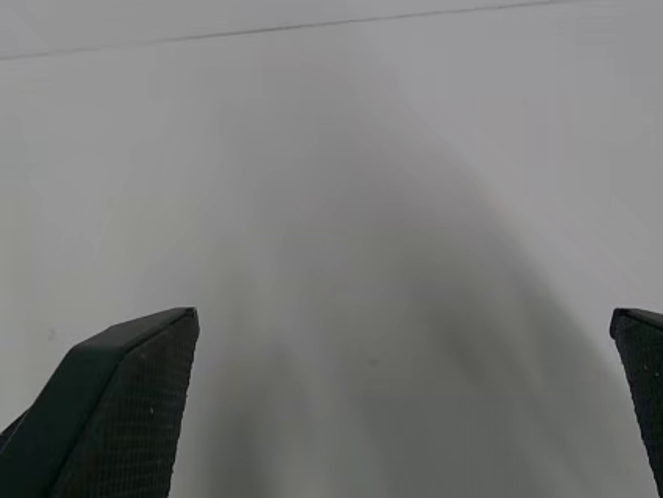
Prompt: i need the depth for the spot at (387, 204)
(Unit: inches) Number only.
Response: 7

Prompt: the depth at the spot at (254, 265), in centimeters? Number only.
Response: 17

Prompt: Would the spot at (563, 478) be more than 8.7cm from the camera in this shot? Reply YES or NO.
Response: YES.

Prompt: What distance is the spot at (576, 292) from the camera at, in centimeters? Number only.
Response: 16

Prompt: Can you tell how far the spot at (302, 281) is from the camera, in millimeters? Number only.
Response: 165

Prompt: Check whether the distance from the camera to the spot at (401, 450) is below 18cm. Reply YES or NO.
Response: YES.

